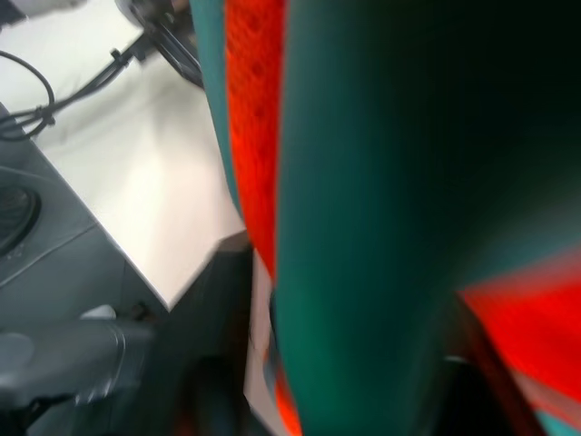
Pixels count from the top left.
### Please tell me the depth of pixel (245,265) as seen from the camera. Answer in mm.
~76 mm

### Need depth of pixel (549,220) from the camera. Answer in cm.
~7.8 cm

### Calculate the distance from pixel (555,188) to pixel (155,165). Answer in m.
~0.287 m

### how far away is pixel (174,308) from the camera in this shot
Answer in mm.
~68 mm

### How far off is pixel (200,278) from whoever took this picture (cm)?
~7.6 cm

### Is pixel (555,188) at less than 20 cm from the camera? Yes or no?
yes

